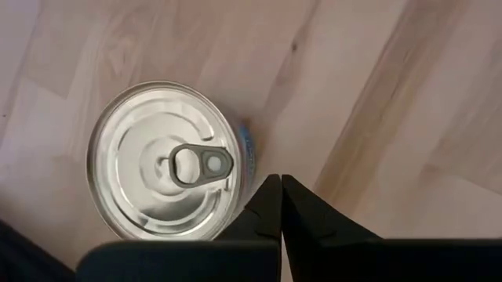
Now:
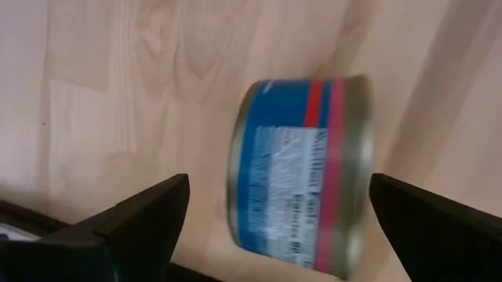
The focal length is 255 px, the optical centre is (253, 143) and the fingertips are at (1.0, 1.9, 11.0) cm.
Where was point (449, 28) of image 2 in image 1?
[368, 98]
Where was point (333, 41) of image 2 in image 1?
[266, 93]
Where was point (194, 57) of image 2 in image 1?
[146, 81]
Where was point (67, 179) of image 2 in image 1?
[12, 173]
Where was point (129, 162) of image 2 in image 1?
[69, 167]
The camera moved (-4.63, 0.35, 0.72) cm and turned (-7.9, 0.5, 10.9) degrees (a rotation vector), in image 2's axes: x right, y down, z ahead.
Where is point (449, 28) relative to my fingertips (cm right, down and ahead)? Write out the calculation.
Same point in image 1: (368, 98)
Lens distortion: small
With the camera's turn undone = (368, 98) rotated by (7.9, -0.5, -10.9) degrees = (356, 39)
Disparity in x = 356 - 449 = -93 px
Pixels from centre = 356 - 253 = 103 px
Depth = (focal length · move right - pixels from centre · move ahead) / disparity = (255 · (-4.63) - 103 · 0.72) / (-93) = (-1180.65 - 74.16) / (-93) = -1254.81 / (-93) = 13.5 cm
Right of the camera ≈ 10.6 cm
Down from the camera ≈ -6.1 cm
From the fingertips = (right, down, depth) - fingertips = (10.6, -6.1, 13.5) - (1.0, 1.9, 11.0) = (9.6, -8.0, 2.5) cm
Would closing now pinch that exact spot? no
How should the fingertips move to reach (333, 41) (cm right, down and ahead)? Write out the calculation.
Same point in image 1: (266, 93)
Lens distortion: small
With the camera's turn undone = (266, 93) rotated by (7.9, -0.5, -10.9) degrees = (251, 54)
Disparity in x = 251 - 333 = -82 px
Pixels from centre = 251 - 253 = -2 px
Depth = (focal length · move right - pixels from centre · move ahead) / disparity = (255 · (-4.63) - (-2) · 0.72) / (-82) = (-1180.65 - (-1.44)) / (-82) = -1179.21 / (-82) = 14.4 cm
Right of the camera = (x - centre x) · depth / focal length = (333 - 253) · 14.4 / 255 = 4.5 cm
Down from the camera = (y - centre y) · depth / focal length = (41 - 143) · 14.4 / 255 = -5.8 cm
From the fingertips = (right, down, depth) - fingertips = (4.5, -5.8, 14.4) - (1.0, 1.9, 11.0) = (3.5, -7.7, 3.4) cm
Would closing now pinch that exact spot? no
